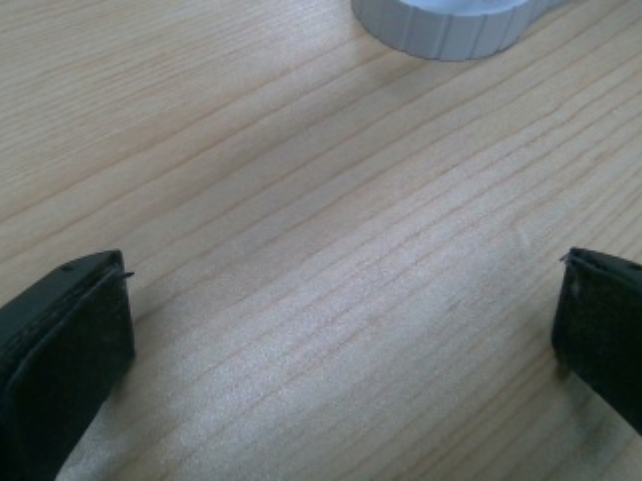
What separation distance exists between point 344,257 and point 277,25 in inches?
3.38

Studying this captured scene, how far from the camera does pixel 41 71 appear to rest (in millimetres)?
130

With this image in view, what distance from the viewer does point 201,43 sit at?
137 millimetres

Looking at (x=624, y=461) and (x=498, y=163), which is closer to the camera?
(x=624, y=461)

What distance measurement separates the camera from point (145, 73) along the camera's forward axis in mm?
131

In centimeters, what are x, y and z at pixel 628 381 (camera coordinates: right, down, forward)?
(5.0, 2.3, 7.4)

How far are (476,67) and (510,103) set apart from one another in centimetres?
1.6

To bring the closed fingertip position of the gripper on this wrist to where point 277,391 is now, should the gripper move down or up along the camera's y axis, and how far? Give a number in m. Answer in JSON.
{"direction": "down", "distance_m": 0.024}

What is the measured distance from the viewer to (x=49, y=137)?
11.9 centimetres

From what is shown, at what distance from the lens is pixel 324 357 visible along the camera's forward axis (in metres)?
0.09

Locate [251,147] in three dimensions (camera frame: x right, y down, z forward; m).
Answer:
(-0.019, -0.026, 0.119)

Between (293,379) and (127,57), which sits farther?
(127,57)

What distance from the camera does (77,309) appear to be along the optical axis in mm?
65

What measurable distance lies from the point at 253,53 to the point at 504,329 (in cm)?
10.7

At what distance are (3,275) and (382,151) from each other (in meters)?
0.10

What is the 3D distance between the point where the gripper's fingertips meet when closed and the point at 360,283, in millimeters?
13

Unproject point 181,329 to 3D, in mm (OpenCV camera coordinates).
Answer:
(-31, 20, 96)

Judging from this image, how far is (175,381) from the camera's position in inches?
3.57

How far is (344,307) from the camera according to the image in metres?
0.10

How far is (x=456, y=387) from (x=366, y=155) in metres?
0.06

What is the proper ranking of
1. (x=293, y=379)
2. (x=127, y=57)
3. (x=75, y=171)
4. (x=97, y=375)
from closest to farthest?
(x=97, y=375) → (x=293, y=379) → (x=75, y=171) → (x=127, y=57)

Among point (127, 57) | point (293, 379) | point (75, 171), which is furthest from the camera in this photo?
point (127, 57)

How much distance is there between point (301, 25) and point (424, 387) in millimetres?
117

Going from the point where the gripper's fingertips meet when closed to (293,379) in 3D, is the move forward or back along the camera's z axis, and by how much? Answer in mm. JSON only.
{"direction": "back", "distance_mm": 22}

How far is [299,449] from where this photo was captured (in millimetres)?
86

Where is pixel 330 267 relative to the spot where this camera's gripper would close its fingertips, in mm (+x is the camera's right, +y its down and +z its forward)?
(-1, -1, -10)

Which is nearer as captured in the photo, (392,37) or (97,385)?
(97,385)
